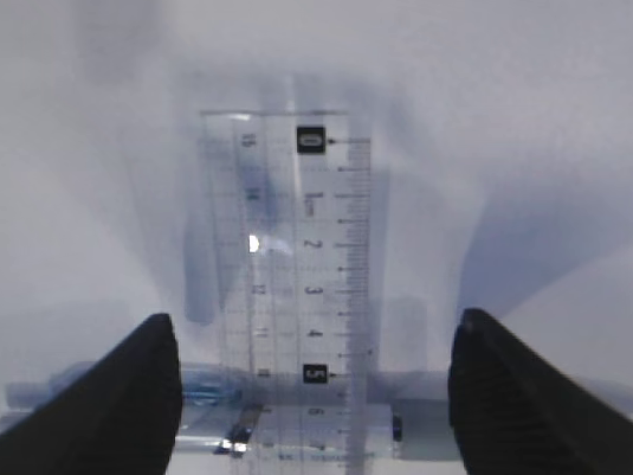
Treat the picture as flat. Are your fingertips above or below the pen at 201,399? The fingertips appear above the pen at 201,399 in the picture.
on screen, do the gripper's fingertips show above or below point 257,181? In the picture, the gripper's fingertips are below point 257,181.
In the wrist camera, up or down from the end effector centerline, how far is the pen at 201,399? Estimate: 2.2cm down.
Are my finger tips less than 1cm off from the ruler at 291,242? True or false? false
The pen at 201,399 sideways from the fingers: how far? Roughly 2.5cm left for the pen at 201,399.
